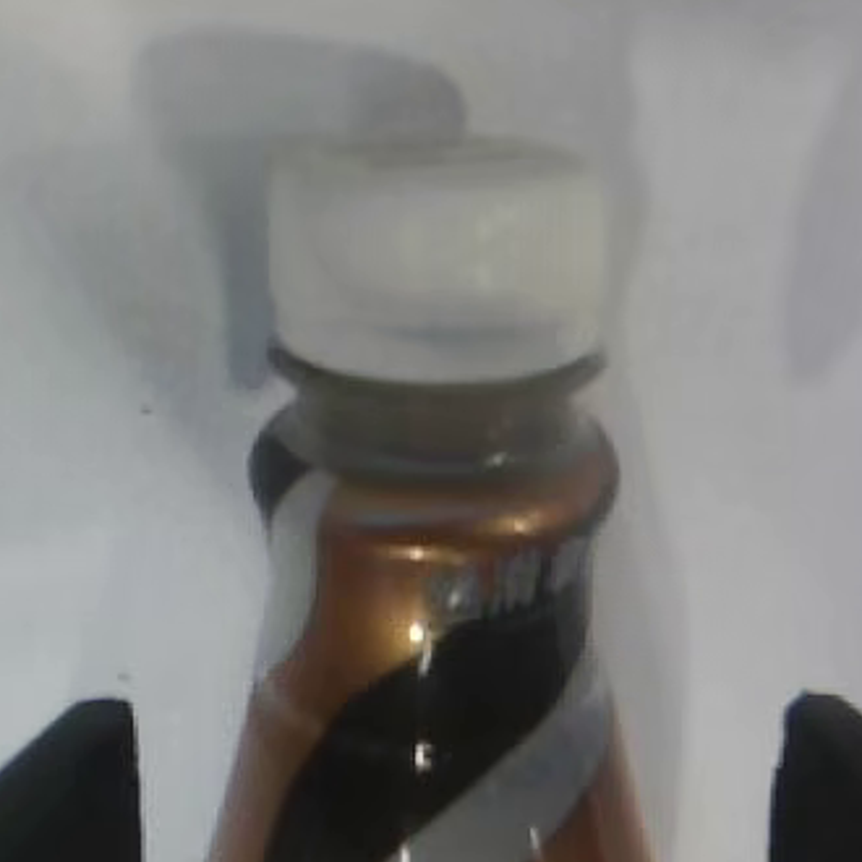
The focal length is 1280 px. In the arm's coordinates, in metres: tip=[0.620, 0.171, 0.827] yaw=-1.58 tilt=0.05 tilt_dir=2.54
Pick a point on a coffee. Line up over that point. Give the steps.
Coffee: pixel (432, 858)
Where the gripper would land: (457, 790)
Error right in the image ≈ -0.002 m
Error up in the image ≈ -0.005 m
Image right, in the arm's axes = (cos(yaw), sin(yaw)) = (cos(-1.58), sin(-1.58)) = (-0.009, -1.000)
Image up, in the arm's axes = (-sin(yaw), cos(yaw)) = (1.000, -0.009)
Move = error right * image right + error up * image up = -0.002 * (-0.009, -1.000) + (-0.005) * (1.000, -0.009) = (-0.005, 0.002) m
Goal = tip + move = (0.620, 0.171) + (-0.005, 0.002) = (0.615, 0.173) m
Length of the move = sqrt((-0.005)^2 + 0.002^2) = 0.005 m
Lined up before moving (within 0.02 m)? 0.005 < 0.02, so yes
